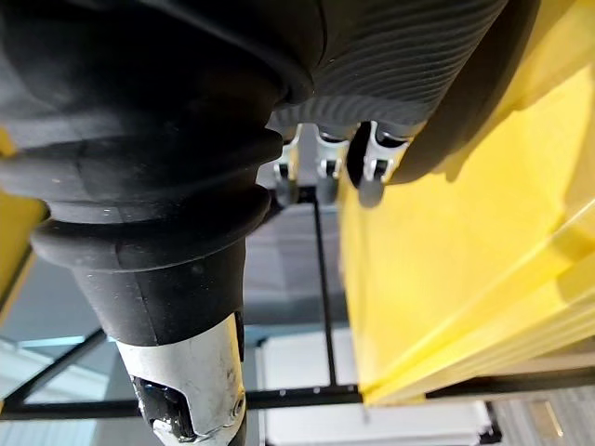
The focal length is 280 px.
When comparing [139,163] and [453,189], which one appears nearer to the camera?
[139,163]

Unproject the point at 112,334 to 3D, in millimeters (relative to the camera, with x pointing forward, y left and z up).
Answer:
(72, 46, -26)

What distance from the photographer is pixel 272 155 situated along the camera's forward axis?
6.7 cm

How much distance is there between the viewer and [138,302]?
2.53 inches

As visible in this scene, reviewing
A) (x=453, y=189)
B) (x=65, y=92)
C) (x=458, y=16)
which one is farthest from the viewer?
(x=453, y=189)

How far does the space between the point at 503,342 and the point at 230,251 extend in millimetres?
150

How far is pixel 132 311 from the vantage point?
0.215 ft

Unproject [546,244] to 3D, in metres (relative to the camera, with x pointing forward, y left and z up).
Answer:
(0.108, -0.100, -0.004)

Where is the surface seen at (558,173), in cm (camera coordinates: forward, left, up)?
(9.9, -9.7, 2.2)

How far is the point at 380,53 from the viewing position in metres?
0.070

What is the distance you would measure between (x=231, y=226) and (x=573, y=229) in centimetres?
11.7

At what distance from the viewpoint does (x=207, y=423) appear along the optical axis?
87 mm

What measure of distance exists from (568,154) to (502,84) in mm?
44

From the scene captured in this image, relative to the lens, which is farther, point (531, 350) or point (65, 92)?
point (531, 350)

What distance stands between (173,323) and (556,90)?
0.145 metres

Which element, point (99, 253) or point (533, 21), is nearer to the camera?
point (99, 253)

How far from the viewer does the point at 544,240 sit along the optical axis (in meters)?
0.108

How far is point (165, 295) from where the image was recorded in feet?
0.213

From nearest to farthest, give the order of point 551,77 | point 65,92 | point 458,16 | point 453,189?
point 65,92, point 458,16, point 551,77, point 453,189

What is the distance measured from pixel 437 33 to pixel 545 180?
0.257 ft

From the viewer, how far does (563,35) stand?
0.297 feet

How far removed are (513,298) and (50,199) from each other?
0.170 metres

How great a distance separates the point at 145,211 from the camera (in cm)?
5.3
